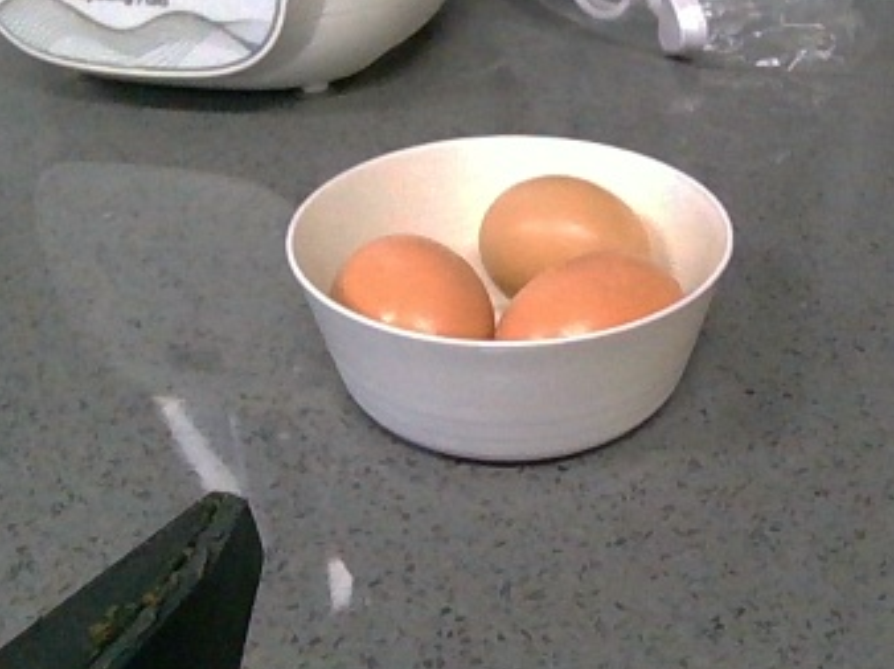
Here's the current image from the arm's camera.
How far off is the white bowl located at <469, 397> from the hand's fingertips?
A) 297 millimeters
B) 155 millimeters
B
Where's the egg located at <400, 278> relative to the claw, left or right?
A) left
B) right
A
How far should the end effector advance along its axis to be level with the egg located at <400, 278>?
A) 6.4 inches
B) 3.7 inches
A
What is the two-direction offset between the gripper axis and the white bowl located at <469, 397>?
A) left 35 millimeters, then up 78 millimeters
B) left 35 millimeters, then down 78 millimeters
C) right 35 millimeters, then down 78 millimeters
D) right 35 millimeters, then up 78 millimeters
B
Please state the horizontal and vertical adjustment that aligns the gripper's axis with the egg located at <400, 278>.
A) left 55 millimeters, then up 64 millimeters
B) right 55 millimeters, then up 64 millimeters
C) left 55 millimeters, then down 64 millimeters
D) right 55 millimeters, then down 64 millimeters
C
